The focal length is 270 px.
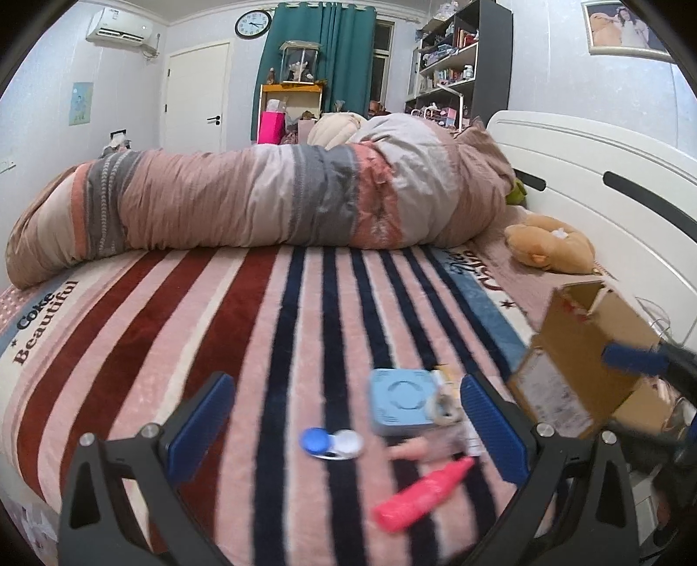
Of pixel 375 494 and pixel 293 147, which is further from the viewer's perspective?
pixel 293 147

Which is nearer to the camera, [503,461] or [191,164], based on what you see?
[503,461]

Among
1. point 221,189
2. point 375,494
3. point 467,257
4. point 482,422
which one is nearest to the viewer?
point 482,422

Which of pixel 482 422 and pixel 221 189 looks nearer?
pixel 482 422

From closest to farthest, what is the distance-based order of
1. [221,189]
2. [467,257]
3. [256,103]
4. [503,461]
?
[503,461], [221,189], [467,257], [256,103]

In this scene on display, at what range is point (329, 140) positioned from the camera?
5.779ft

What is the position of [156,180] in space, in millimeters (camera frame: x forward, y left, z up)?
(453, 425, 233)

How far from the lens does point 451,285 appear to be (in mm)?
573

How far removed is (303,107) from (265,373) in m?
2.825

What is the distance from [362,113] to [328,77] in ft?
1.814

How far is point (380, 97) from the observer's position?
2.455m

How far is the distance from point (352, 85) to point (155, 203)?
104.63 inches

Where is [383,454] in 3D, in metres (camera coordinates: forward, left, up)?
(0.239, -0.037, -0.180)

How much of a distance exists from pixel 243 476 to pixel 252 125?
3072mm

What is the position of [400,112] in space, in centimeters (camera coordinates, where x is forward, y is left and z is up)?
(251.7, -57.9, 191.3)

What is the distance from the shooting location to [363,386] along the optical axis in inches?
12.53

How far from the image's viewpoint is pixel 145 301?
389 mm

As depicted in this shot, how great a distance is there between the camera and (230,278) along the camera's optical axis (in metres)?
0.498

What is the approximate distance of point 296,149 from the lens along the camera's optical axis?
60.0 cm

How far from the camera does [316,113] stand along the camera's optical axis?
2.374 meters

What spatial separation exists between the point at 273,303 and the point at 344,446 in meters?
0.281

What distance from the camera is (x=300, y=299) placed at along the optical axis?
0.469 m

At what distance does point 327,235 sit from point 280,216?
12.4 centimetres
